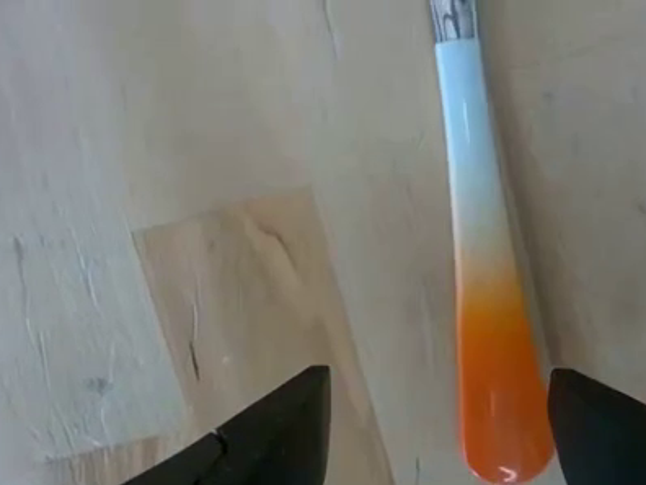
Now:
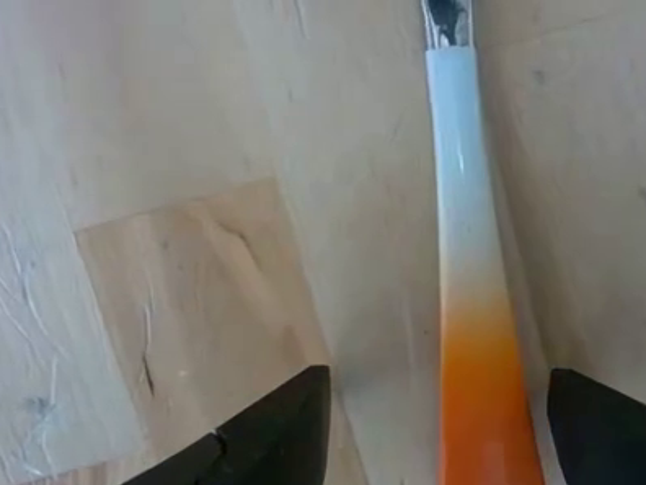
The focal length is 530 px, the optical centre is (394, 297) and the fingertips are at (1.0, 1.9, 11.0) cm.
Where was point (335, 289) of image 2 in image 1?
[360, 284]
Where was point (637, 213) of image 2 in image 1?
[634, 222]
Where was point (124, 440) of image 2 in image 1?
[172, 417]
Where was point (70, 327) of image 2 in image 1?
[127, 317]
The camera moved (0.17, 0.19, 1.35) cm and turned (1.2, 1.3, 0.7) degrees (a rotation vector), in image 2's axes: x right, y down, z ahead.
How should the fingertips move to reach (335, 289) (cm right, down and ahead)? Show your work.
Same point in image 1: (360, 284)
Lens distortion: small
Without the rotation = (360, 284) rotated by (-1.2, -1.3, -0.7) degrees = (348, 296)
Shift in x = 348 - 335 = 13 px
Pixels from centre = 348 - 394 = -46 px
Depth = (focal length · move right - pixels from centre · move ahead) / shift = (530 · 0.17 - (-46) · 1.35) / 13 = (90.1 - (-62.1)) / 13 = 152.2 / 13 = 11.7 cm
Right of the camera = (x - centre x) · depth / focal length = (335 - 394) · 11.7 / 530 = -1.3 cm
Down from the camera = (y - centre y) · depth / focal length = (289 - 297) · 11.7 / 530 = -0.2 cm
From the fingertips = (right, down, depth) - fingertips = (-1.3, -0.2, 11.7) - (1.0, 1.9, 11.0) = (-2.3, -2.1, 0.7) cm
If I closed now, would that point be between the fingertips? maybe
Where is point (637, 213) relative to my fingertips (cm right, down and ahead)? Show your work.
Same point in image 1: (634, 222)
Lens distortion: small
Without the rotation = (634, 222) rotated by (-1.2, -1.3, -0.7) degrees = (618, 231)
Shift in x = 618 - 637 = -19 px
Pixels from centre = 618 - 394 = 224 px
Depth = (focal length · move right - pixels from centre · move ahead) / shift = (530 · 0.17 - 224 · 1.35) / (-19) = (90.1 - 302.4) / (-19) = -212.3 / (-19) = 11.2 cm
Right of the camera = (x - centre x) · depth / focal length = (637 - 394) · 11.2 / 530 = 5.1 cm
Down from the camera = (y - centre y) · depth / focal length = (213 - 297) · 11.2 / 530 = -1.8 cm
From the fingertips = (right, down, depth) - fingertips = (5.1, -1.8, 11.2) - (1.0, 1.9, 11.0) = (4.1, -3.7, 0.2) cm
If I closed now, would that point be between the fingertips? no
